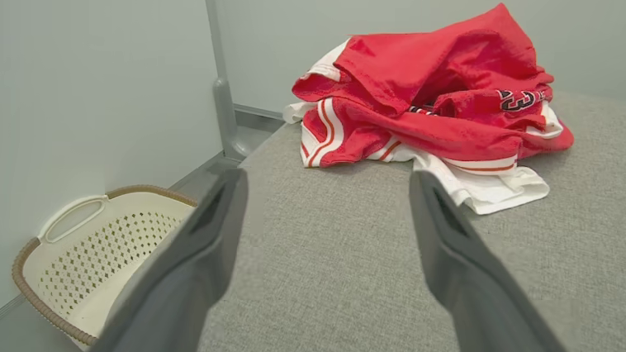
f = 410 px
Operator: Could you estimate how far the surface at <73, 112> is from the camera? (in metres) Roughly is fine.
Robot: 0.60 metres
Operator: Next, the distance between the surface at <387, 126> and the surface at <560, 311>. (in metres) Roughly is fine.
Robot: 0.18 metres
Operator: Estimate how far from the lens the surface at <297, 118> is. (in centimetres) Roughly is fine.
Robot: 44 centimetres
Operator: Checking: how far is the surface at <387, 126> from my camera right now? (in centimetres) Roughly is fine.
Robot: 34 centimetres
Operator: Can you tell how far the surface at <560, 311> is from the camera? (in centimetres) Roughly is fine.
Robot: 24 centimetres
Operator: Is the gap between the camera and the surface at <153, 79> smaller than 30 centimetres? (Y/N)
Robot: N
